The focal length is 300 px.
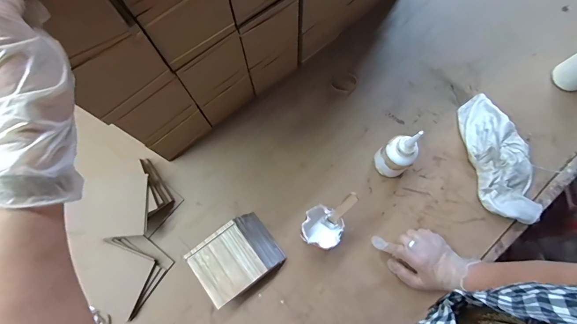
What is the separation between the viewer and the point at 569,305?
21.8 cm

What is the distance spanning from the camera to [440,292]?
52.5 cm

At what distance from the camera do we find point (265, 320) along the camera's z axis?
1.787ft

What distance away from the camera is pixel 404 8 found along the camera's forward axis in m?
0.711

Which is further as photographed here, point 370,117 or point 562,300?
point 370,117

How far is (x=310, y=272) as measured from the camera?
565 mm

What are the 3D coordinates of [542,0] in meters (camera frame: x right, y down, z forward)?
(0.594, -0.378, 0.709)

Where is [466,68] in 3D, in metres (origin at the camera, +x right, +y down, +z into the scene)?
(0.385, -0.204, 0.659)

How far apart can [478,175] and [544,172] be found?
12.5 cm

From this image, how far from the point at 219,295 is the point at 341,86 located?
0.473 m

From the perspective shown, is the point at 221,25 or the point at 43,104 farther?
the point at 221,25

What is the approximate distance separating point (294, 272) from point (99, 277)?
13.90 inches

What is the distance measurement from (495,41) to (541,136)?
0.782 feet

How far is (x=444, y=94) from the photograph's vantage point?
0.646 meters

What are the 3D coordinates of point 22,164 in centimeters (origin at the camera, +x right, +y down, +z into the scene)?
(-15.3, 0.1, 17.5)

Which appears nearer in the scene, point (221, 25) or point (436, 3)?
point (221, 25)

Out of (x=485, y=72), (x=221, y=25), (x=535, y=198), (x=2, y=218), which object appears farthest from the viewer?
(x=485, y=72)

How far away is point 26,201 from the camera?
0.573 feet

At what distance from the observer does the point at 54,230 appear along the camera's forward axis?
191 millimetres

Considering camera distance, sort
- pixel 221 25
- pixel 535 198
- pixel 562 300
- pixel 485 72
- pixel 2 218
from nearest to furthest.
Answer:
pixel 2 218 → pixel 562 300 → pixel 221 25 → pixel 535 198 → pixel 485 72

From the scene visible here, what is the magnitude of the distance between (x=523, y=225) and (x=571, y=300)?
1.361ft

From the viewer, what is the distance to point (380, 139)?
0.615m

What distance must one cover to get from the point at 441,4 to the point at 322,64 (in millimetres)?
337
